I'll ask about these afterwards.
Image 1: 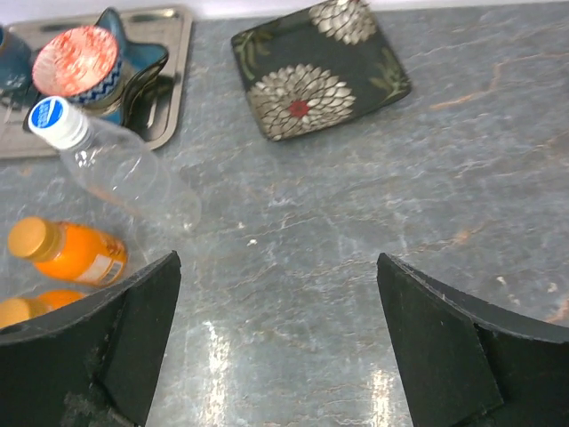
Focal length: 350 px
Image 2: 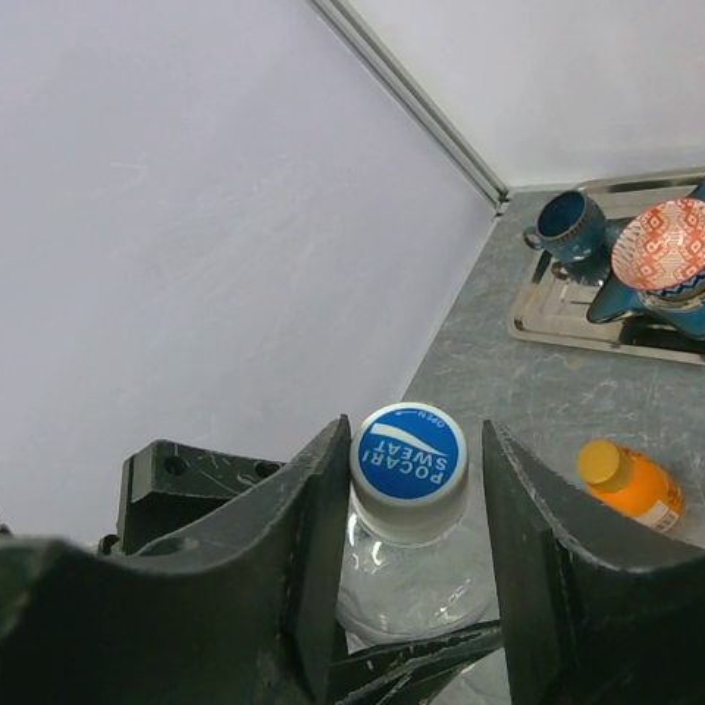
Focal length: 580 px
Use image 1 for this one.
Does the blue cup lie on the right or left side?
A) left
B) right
A) left
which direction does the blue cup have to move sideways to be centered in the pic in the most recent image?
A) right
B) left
B) left
